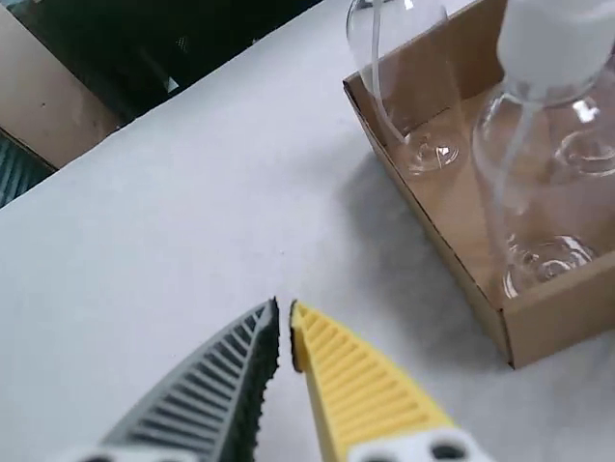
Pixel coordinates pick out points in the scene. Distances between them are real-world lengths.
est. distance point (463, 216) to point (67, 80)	69.4 centimetres.
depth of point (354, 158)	23.3 centimetres.
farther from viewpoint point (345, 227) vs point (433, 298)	Point (345, 227).
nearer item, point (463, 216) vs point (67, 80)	Point (463, 216).
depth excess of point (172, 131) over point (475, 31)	10.3 centimetres.
